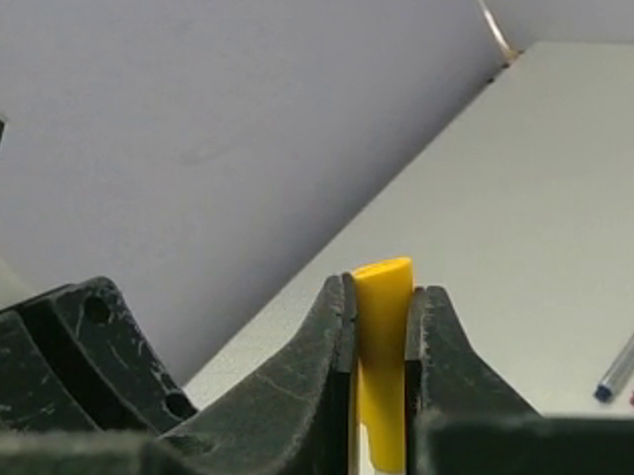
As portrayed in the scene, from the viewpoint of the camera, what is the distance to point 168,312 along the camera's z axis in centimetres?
80.4

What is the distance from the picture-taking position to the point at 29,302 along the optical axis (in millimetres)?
207

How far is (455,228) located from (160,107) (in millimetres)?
295

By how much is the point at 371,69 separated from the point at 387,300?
29.36 inches

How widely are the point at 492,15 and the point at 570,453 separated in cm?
95.1

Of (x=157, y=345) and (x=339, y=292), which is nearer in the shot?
(x=339, y=292)

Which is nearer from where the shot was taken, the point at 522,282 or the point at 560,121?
the point at 522,282

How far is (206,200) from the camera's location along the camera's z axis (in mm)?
797

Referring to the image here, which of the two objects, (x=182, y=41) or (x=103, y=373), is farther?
(x=182, y=41)

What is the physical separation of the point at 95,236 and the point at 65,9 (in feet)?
0.657

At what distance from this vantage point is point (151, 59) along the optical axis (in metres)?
0.739

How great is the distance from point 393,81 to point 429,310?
30.50 inches

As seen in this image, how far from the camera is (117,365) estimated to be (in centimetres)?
20.7

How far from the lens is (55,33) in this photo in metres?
0.694

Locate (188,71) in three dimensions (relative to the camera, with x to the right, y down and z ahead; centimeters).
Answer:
(-11.9, -15.6, 75.9)

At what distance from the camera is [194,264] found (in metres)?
0.806

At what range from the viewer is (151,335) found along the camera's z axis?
802 millimetres

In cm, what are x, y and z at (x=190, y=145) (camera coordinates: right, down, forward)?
(-11.9, -8.8, 77.7)

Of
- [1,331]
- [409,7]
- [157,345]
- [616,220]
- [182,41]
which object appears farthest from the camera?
[409,7]

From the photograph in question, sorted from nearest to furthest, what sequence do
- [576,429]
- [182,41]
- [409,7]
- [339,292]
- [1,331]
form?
[576,429]
[339,292]
[1,331]
[182,41]
[409,7]

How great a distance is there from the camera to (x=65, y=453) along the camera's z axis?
0.120ft

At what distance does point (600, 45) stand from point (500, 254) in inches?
12.29

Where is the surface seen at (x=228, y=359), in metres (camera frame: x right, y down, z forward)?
(-0.081, 0.114, 0.766)
